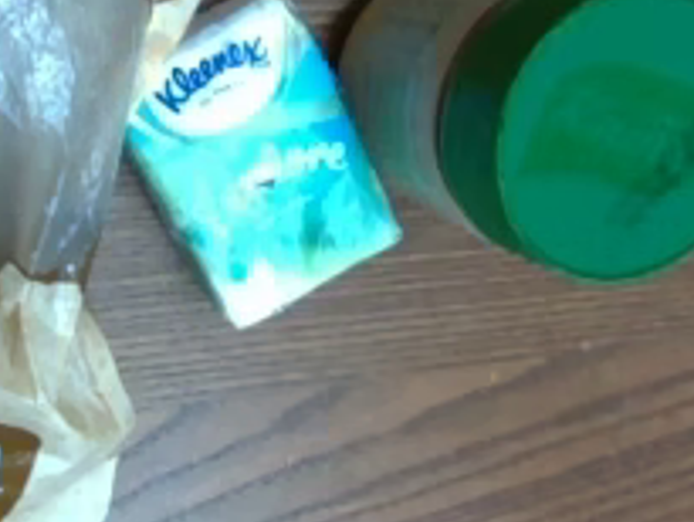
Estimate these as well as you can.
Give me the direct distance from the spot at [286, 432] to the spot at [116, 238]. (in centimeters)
8.3 centimeters

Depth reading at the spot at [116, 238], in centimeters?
About 29.8 centimeters.

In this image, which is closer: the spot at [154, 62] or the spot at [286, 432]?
The spot at [154, 62] is the nearer one.

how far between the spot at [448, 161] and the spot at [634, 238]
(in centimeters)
4.4 centimeters

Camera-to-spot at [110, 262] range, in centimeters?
Maybe 29.9 centimeters.

